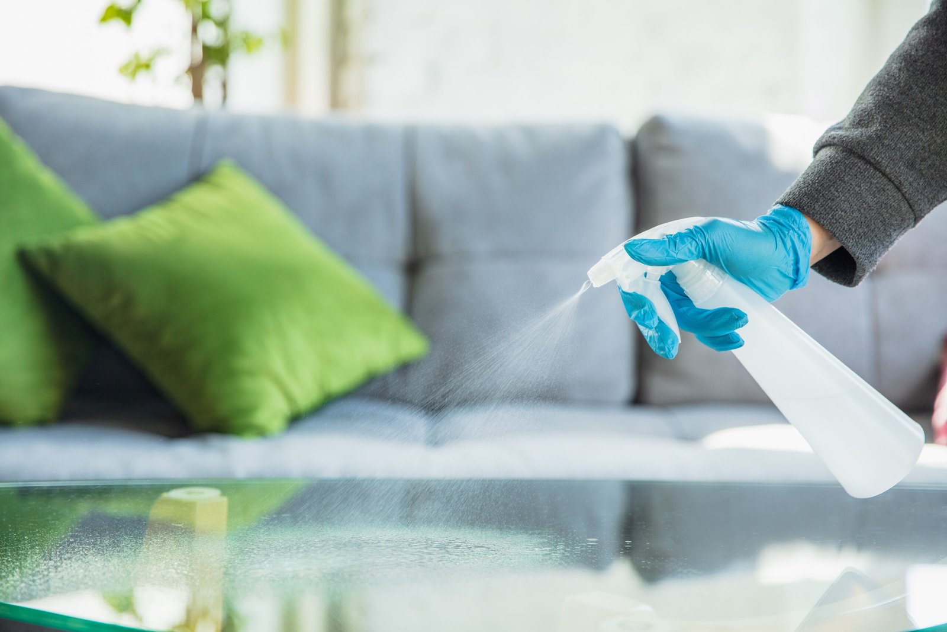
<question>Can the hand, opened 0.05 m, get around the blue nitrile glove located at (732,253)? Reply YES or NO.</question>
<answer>NO</answer>
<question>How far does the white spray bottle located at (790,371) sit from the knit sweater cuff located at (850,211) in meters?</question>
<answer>0.171 m</answer>
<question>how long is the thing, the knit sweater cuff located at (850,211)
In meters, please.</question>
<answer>0.104 m</answer>
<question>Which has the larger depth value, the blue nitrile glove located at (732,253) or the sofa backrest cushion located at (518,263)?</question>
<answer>the sofa backrest cushion</answer>
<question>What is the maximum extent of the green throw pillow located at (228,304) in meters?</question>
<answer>0.476 m</answer>
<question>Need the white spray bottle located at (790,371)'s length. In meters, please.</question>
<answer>0.267 m</answer>
